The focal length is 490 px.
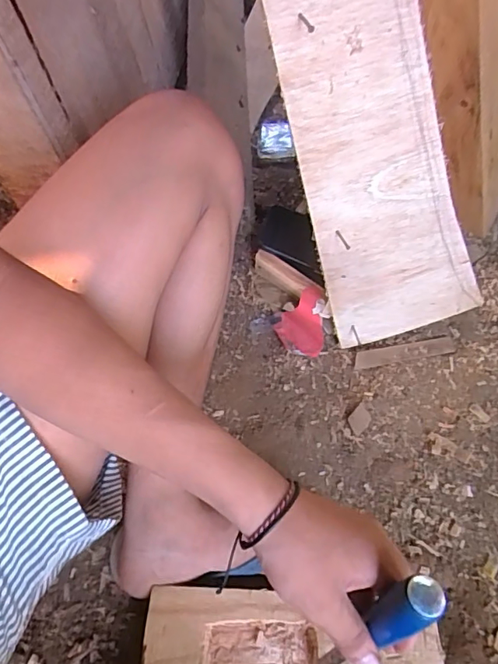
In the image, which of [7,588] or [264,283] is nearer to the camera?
[7,588]

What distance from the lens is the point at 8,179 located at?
564 millimetres

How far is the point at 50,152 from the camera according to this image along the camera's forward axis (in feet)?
1.715

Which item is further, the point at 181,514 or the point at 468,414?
the point at 468,414

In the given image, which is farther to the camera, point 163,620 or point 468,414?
point 468,414

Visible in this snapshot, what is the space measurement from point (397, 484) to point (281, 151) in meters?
0.578

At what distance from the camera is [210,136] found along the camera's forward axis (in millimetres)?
376

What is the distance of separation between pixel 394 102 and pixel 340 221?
122 millimetres

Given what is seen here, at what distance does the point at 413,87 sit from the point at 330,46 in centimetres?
8.3

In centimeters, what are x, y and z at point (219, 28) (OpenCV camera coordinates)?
(-5.1, -53.4, 86.2)

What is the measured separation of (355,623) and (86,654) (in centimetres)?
32.7

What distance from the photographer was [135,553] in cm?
45.6

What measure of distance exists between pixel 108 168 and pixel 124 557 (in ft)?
1.156

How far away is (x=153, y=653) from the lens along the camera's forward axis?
43.5 cm

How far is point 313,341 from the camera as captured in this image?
65.6 cm

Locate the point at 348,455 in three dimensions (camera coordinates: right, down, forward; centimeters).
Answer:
(12.0, 14.8, 58.7)

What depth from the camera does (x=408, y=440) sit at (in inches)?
23.12

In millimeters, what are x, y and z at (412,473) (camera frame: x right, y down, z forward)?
(189, 163, 566)

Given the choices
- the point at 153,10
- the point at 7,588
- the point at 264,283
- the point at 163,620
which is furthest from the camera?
the point at 153,10

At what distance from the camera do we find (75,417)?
30.2 centimetres

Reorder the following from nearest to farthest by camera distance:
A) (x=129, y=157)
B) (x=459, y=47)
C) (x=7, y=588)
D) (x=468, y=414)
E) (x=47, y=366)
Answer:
(x=47, y=366) < (x=7, y=588) < (x=129, y=157) < (x=459, y=47) < (x=468, y=414)

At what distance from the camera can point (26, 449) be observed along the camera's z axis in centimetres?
33.1

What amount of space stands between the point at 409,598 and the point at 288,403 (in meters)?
0.376
